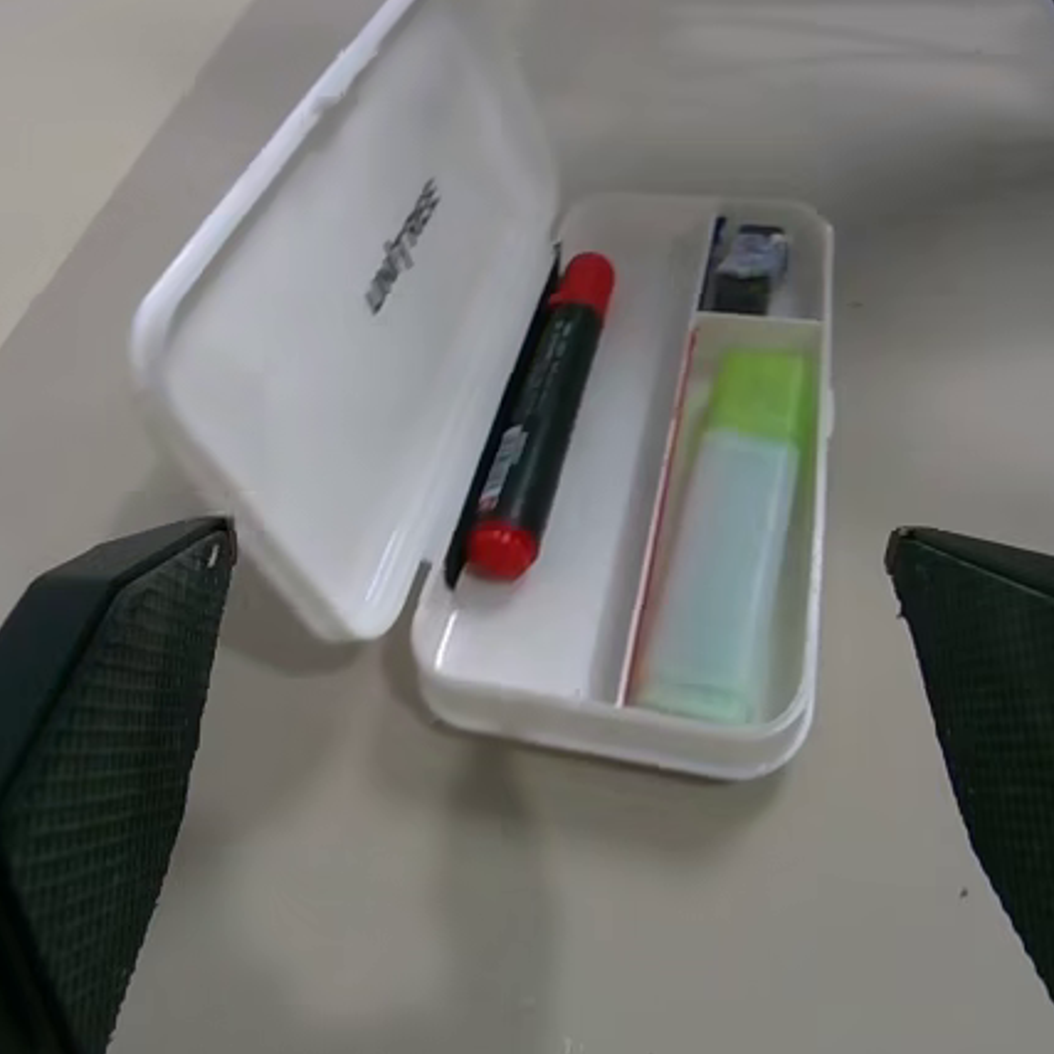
Question: If the case near x=329, y=341 were nudged away from the picture's centre line, which way would it travel, right or left?
[A] left [B] right
Answer: [A] left

Question: If the image centre were the origin and the x-axis pointed left, would the green cap near x=761, y=393's x value be negative or positive?
[A] negative [B] positive
Answer: [A] negative

